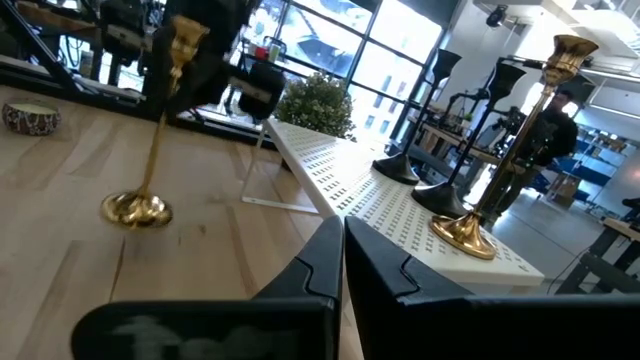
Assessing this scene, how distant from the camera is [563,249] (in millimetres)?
3069

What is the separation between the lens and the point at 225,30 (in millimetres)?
307

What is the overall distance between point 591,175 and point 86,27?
4301 millimetres

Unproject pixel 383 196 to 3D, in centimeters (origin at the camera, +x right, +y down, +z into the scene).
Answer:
(6.9, 1.7, 34.7)

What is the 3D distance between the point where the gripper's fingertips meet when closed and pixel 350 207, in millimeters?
176

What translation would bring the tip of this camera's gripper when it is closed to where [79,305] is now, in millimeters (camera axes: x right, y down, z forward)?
(-197, 79, 144)

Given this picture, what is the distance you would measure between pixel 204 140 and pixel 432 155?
2.39 meters

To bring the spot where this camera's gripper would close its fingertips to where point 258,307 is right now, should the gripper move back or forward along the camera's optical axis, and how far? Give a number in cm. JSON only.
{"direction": "back", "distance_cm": 7.4}

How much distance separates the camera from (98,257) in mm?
302

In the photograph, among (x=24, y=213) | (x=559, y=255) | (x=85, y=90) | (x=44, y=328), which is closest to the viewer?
(x=44, y=328)

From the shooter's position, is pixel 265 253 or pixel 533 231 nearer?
pixel 265 253

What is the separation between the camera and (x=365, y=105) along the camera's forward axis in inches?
155.77

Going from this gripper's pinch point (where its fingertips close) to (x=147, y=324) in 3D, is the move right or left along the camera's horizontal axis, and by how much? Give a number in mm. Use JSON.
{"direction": "left", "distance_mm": 28}

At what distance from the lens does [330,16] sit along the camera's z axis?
3.49m

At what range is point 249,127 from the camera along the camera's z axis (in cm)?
79.6

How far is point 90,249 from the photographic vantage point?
0.31 metres

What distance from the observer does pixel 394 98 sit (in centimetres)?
394.2

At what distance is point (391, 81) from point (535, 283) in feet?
12.66

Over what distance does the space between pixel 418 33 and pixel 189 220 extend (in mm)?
3927

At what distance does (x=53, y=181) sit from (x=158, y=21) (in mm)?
226

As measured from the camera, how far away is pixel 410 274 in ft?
0.22

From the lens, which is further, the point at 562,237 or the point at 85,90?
the point at 562,237

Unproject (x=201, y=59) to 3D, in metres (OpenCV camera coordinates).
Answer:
(-0.107, -0.112, 0.300)

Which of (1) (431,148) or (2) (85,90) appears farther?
(1) (431,148)

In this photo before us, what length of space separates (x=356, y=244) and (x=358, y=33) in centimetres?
389.3

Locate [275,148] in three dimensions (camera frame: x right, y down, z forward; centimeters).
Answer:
(-10.1, -7.7, 78.1)

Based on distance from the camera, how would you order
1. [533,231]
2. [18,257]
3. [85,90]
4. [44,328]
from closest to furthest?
[44,328]
[18,257]
[85,90]
[533,231]
